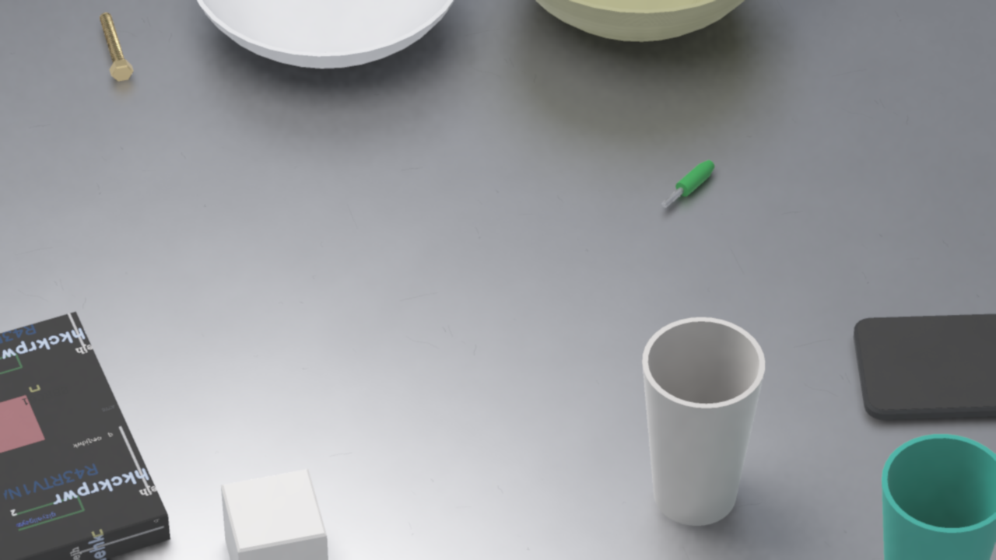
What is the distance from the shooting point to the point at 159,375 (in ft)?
7.025

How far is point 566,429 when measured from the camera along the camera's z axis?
2114mm

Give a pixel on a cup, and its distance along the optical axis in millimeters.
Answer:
(699, 414), 1982 millimeters

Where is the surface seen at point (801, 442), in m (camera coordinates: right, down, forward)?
(0.174, 0.093, 2.108)

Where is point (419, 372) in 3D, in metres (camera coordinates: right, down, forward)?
(-0.046, 0.054, 2.143)

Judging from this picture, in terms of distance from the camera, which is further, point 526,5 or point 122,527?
point 526,5

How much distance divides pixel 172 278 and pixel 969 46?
0.536m

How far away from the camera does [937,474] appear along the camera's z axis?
198.9 cm

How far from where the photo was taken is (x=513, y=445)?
210.5cm

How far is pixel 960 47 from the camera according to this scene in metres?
2.338

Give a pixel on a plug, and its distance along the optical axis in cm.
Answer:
[691, 181], 224.0 cm

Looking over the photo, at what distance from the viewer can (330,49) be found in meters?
2.328

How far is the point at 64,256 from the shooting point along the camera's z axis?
2.207m

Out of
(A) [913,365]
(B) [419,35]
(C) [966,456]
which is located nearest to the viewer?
(C) [966,456]

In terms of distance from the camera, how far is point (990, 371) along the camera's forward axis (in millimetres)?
2135

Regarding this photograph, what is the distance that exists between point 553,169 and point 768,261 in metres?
0.150

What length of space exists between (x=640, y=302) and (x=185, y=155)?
0.997 feet

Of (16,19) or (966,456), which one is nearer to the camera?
(966,456)

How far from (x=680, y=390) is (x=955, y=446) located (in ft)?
0.544
